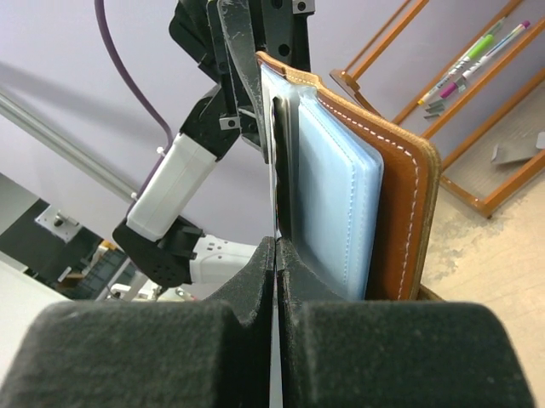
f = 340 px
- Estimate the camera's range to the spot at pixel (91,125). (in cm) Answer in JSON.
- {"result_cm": 69.8}
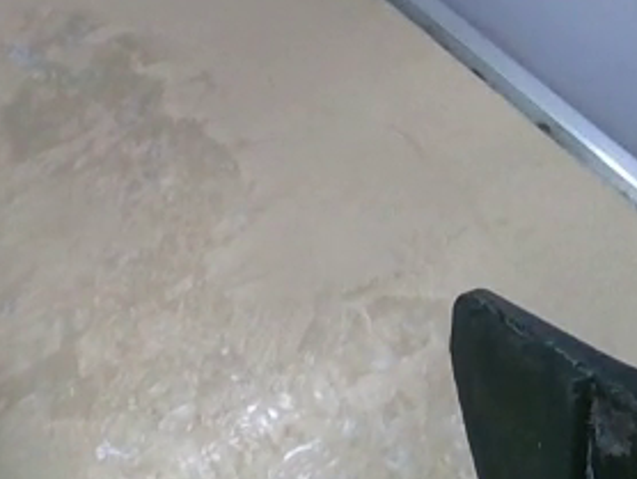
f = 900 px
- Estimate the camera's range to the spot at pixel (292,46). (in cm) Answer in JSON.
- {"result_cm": 41.2}
